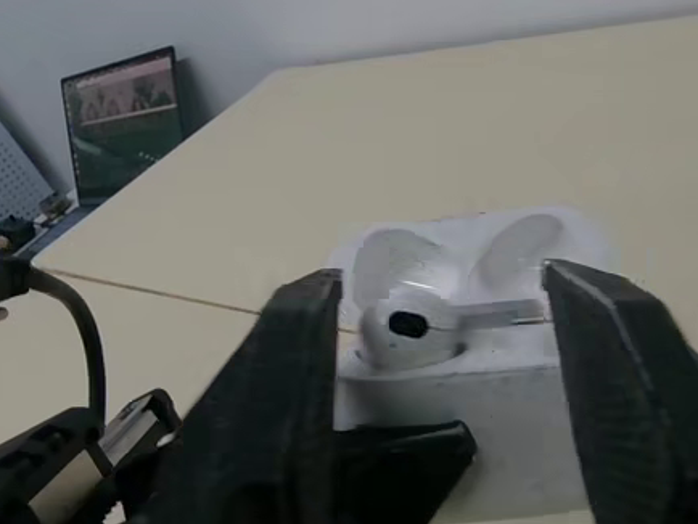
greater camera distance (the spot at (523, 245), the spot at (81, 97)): The spot at (81, 97).
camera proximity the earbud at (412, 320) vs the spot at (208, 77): The earbud at (412, 320).
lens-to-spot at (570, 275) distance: 3.4 inches.
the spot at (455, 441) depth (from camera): 4.1 inches.
